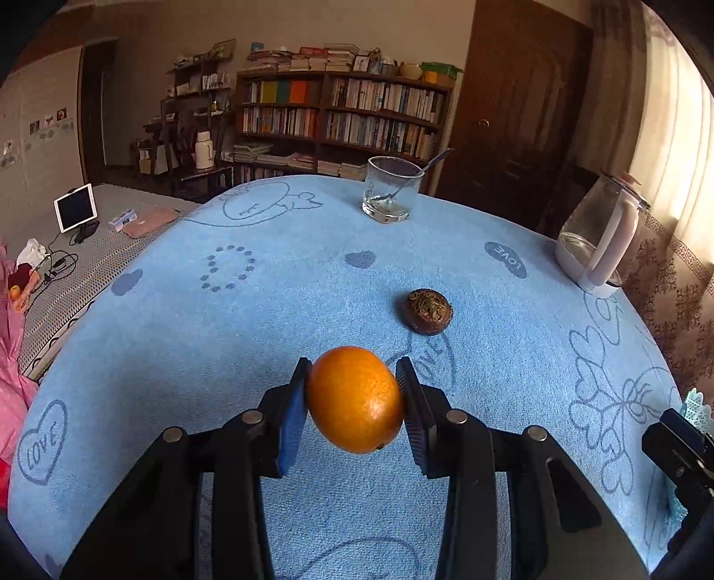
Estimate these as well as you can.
Would the dark brown round fruit go between two walls 2.4 centimeters apart? Answer yes or no.
Answer:
No
The round table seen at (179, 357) is how far from the camera?
Answer:
15.7 centimeters
Estimate the distance that separates the round table and the orange seen at (355, 399).
Answer:
13.9 centimeters
Give the depth of the orange relative to the camera.
Answer:
8.8 centimeters
